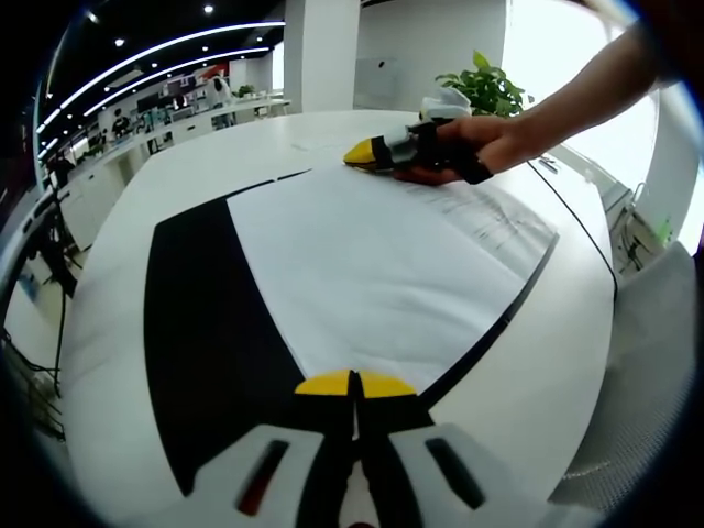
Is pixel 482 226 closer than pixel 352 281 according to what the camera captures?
No

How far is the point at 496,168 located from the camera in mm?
211

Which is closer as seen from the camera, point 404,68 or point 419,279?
point 419,279

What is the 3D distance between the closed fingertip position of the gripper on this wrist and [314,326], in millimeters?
44

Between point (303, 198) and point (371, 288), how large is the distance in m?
0.148

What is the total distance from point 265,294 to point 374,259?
89mm

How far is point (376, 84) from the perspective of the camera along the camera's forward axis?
255.9 cm

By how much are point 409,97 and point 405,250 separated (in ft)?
10.145

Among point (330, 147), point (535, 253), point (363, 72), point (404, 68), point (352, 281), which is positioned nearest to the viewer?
point (352, 281)

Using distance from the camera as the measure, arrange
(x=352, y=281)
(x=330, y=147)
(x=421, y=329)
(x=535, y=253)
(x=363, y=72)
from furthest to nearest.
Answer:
(x=363, y=72) → (x=330, y=147) → (x=535, y=253) → (x=352, y=281) → (x=421, y=329)

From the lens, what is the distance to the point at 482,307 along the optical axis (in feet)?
0.496

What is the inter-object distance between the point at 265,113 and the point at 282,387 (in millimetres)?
5413

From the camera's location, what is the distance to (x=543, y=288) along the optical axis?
0.175 meters

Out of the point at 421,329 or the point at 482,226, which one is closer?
the point at 421,329

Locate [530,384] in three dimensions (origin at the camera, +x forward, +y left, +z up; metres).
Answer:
(0.110, -0.123, -0.084)

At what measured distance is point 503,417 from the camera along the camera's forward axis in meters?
0.097

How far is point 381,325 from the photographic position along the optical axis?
14.3 cm

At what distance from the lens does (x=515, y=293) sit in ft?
0.524

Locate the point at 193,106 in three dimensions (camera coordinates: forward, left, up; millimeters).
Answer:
(2464, 2703, 2646)

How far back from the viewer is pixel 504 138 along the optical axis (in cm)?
19.1

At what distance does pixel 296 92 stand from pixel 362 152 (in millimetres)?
2729

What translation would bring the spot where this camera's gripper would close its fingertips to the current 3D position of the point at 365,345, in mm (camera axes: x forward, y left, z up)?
(17, -3, 10)

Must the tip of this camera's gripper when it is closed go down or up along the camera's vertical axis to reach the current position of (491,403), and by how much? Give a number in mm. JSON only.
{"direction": "down", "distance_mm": 27}

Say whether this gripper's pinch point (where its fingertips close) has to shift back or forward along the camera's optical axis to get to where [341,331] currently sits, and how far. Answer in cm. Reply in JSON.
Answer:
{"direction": "forward", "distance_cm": 2.4}

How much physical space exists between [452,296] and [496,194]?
0.243m

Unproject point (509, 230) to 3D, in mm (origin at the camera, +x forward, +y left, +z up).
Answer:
(224, -181, 39)

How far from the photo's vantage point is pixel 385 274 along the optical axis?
6.83 inches
